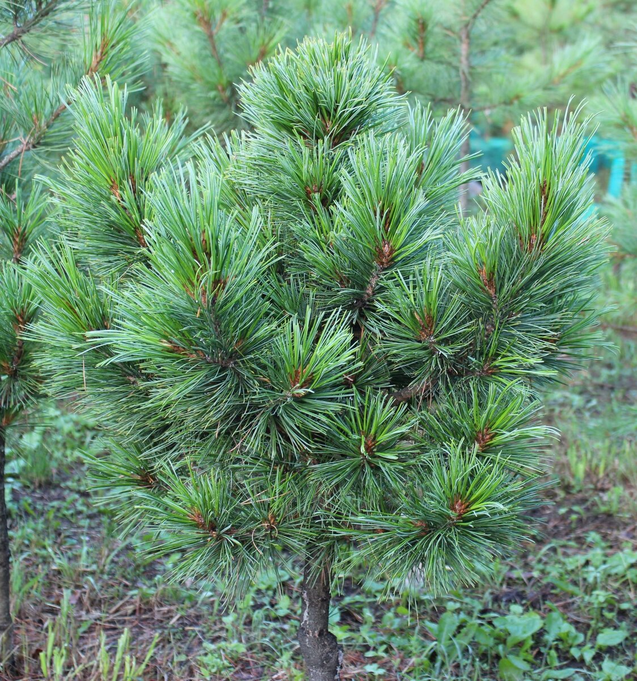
Which has the larger distance to the camera, the brown branch at pixel [212, 33] or pixel [311, 448]?
The brown branch at pixel [212, 33].
Could you estimate how far the thin tree trunk at pixel [465, 104] is from the camera?
10.2 feet.
Relative to the pine tree crown at pixel [320, 321], how far back does pixel [587, 64] sit?
4.8 feet.
hey which is further back, pixel [568, 190] or pixel [587, 402]
Pixel [587, 402].
Give me the direct distance from the brown branch at pixel [212, 33] to the pine tree crown at pixel [320, 321].
4.2 feet.
